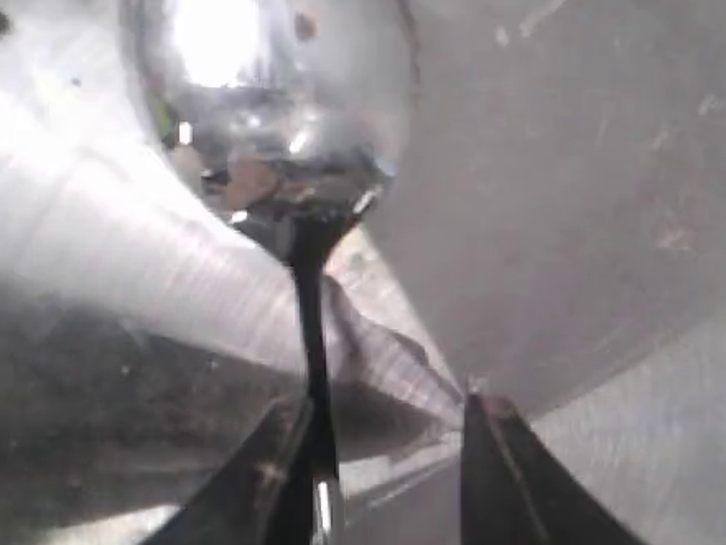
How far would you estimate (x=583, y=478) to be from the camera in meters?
0.142

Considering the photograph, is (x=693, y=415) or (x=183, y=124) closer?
(x=183, y=124)

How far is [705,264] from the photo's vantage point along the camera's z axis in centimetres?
14.1

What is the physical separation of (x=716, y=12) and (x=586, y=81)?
2.9 cm

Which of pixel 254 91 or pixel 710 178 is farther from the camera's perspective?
pixel 710 178

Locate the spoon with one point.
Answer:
[274,60]

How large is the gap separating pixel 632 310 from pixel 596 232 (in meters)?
0.016

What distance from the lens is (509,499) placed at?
3.47 inches

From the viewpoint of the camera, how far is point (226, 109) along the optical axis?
10.4cm

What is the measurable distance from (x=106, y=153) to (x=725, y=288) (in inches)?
4.18

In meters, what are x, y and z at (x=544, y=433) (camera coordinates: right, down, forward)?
(0.031, 0.028, 0.140)

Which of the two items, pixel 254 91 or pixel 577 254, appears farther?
pixel 577 254

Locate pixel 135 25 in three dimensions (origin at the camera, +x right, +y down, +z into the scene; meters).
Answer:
(-0.029, -0.032, 0.105)

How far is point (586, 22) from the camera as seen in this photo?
128 mm

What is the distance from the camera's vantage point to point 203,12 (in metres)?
0.102

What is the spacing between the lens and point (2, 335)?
11.3 cm

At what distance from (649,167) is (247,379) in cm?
7.5

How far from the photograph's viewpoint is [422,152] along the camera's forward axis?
0.124 meters
